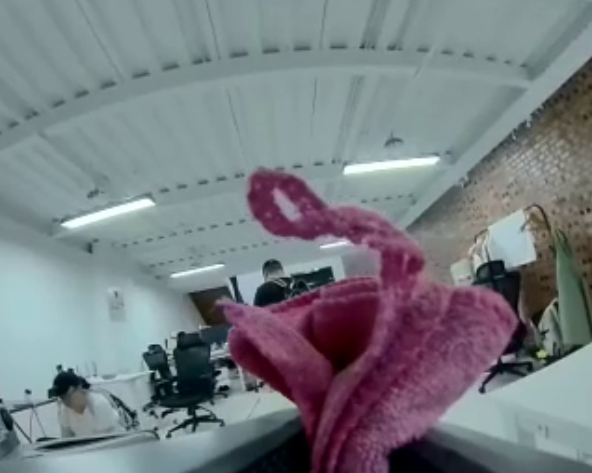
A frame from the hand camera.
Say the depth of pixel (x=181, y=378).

Somewhere near 307.6 centimeters.

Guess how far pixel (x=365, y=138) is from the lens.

323.7 centimeters, roughly.

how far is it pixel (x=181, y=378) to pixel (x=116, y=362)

I'd say 173.7 centimeters.

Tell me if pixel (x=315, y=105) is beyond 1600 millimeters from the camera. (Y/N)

Y.

